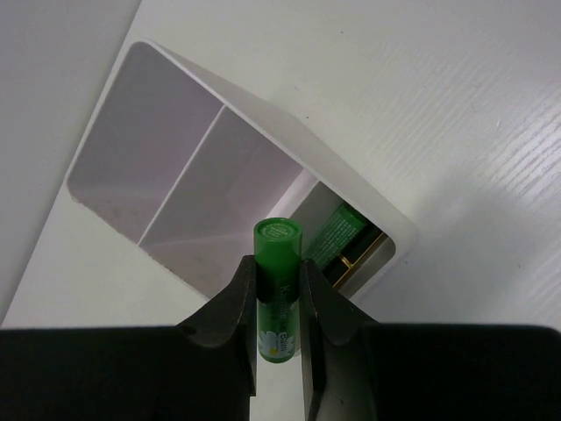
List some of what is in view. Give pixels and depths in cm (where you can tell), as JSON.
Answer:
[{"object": "white compartment box", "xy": [264, 115]}, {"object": "green tube", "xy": [278, 290], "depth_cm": 13.3}]

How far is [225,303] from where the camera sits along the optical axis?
0.09 metres

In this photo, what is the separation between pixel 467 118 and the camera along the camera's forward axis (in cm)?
20.9

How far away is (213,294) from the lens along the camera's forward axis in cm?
19.5

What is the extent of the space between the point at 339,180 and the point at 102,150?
0.422 ft

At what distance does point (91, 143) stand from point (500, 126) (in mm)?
229

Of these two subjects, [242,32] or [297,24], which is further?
[242,32]

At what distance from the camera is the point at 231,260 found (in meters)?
0.23

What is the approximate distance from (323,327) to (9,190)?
0.47m

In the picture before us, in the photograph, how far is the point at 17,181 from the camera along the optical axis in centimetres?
39.8

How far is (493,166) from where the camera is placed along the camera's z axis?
0.665 ft

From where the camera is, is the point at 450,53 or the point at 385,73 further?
the point at 385,73

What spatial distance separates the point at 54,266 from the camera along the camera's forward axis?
0.44 meters

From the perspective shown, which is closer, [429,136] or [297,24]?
[429,136]

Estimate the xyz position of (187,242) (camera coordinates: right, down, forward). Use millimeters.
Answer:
(-62, 17, 216)

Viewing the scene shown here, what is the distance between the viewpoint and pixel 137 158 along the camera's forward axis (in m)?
0.20

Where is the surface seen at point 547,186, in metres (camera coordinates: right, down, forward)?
(0.146, -0.016, 0.190)
